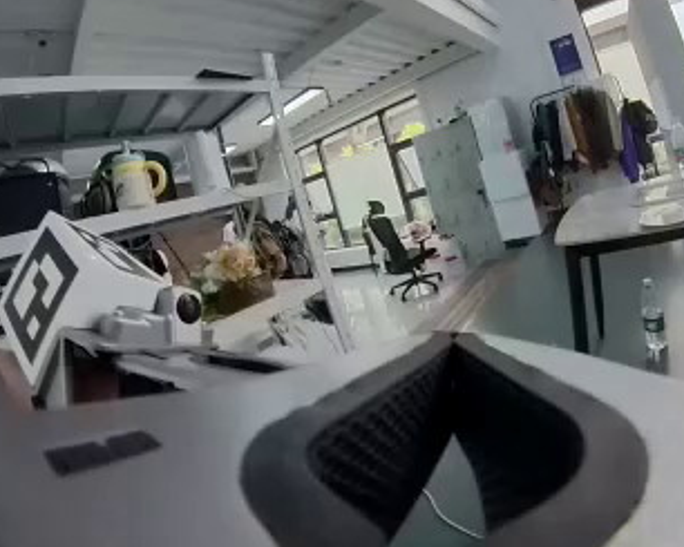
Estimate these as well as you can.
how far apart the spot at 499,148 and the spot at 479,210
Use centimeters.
81.1 centimeters
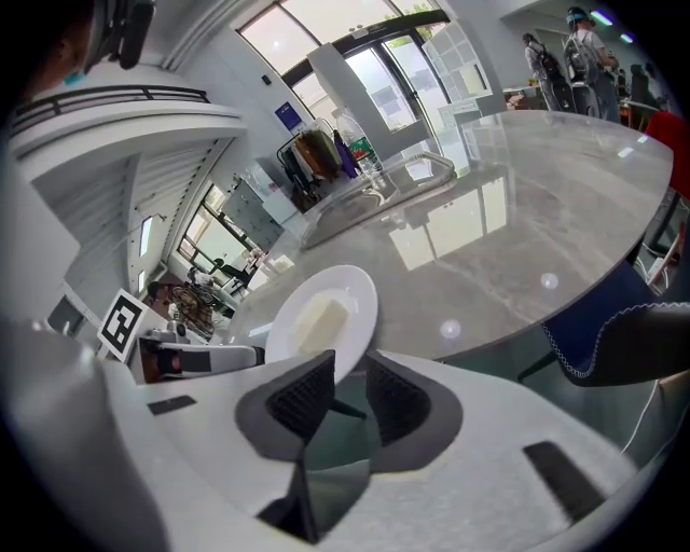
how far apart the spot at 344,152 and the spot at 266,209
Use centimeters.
168.4 centimeters
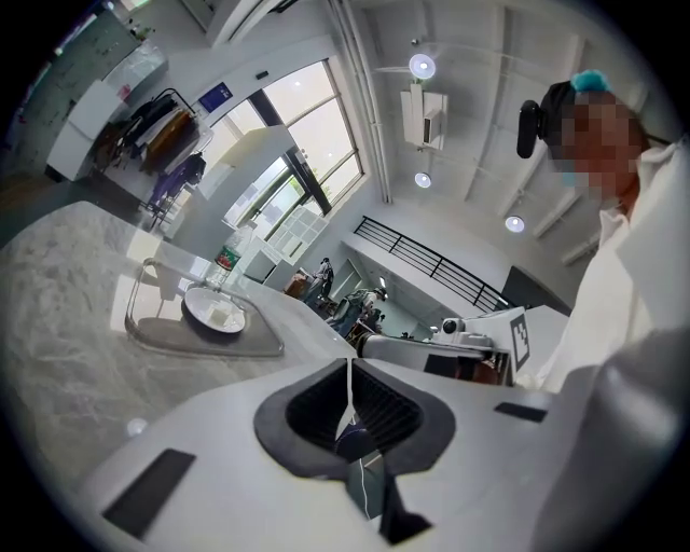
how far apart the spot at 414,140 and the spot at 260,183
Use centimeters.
385.2 centimeters
